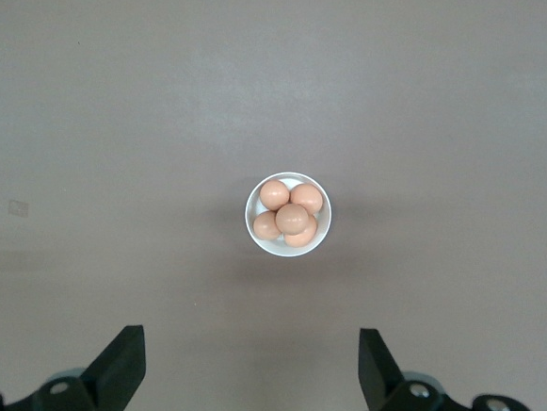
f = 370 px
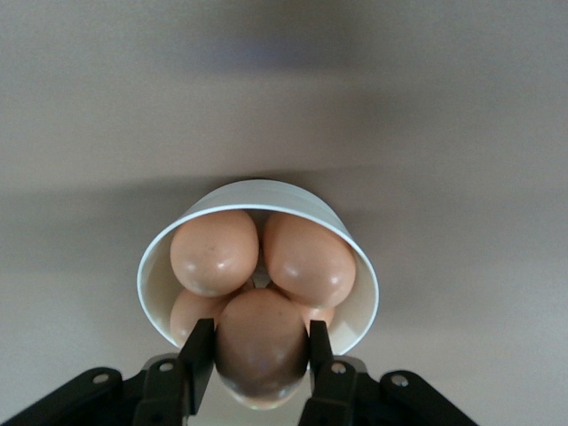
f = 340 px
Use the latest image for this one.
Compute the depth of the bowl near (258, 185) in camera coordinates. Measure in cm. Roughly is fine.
17
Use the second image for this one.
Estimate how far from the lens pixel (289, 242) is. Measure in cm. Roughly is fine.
16
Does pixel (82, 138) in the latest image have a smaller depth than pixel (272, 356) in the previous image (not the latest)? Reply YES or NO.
YES
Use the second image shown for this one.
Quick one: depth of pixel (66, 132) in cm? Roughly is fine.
17
